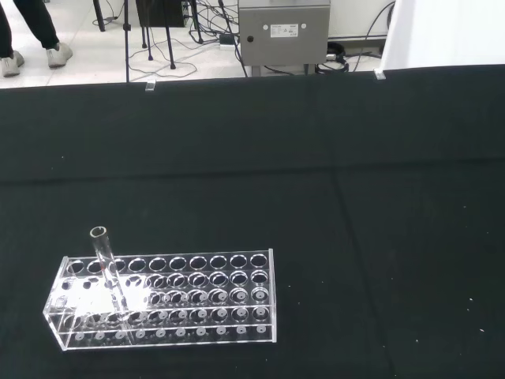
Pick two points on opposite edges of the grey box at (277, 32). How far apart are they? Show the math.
Real span ~ 41.1 cm
Edge pixels: (240, 32), (327, 32)
Apparent span = 327 - 240 = 87 px
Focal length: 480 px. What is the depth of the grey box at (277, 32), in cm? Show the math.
Depth = focal length * real span / apparent span = 480 * 41.1 / 87 = 226.8 cm
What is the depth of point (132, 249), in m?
0.681
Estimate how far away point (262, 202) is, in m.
0.751
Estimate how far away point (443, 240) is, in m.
0.682
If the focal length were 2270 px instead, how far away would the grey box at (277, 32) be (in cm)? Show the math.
Depth = focal length * real span / apparent span = 2270 * 41.1 / 87 = 1072.4 cm
